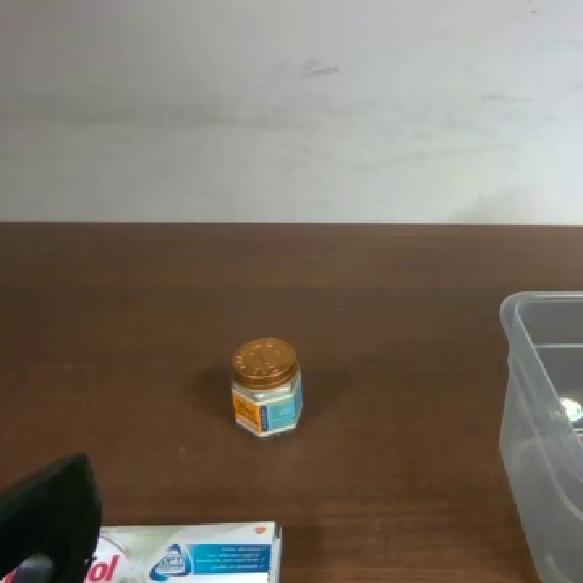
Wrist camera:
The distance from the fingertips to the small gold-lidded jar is 23.1 cm.
